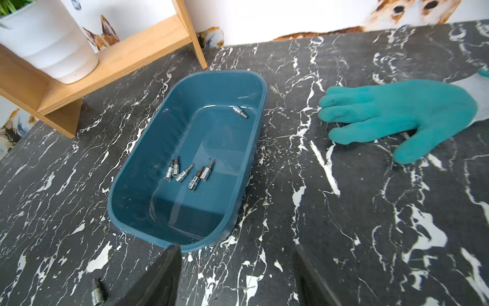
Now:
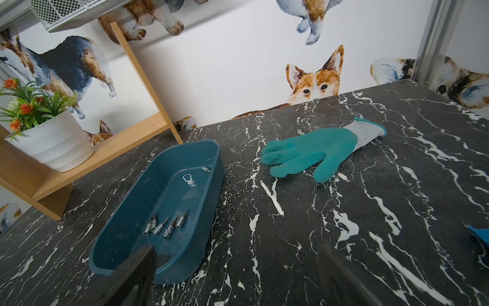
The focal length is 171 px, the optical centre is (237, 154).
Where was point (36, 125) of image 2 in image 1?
[13, 10]
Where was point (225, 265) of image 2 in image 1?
[260, 238]
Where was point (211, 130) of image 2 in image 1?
[244, 54]
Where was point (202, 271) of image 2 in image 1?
[232, 238]
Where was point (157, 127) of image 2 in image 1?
[176, 38]
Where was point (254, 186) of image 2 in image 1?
[301, 147]
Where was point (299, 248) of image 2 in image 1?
[357, 243]
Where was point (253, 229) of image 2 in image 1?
[297, 204]
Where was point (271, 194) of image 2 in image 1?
[324, 164]
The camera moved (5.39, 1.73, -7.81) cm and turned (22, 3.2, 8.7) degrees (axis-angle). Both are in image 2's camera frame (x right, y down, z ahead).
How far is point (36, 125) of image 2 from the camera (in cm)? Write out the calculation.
Same point in image 1: (13, 10)
Lens distortion: small, but non-square pixels can throw off triangulation
Depth ≈ 39.2 cm
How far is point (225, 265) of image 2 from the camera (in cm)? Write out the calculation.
Same point in image 1: (260, 238)
Lens distortion: small, but non-square pixels can throw off triangulation
Depth ≈ 23.8 cm
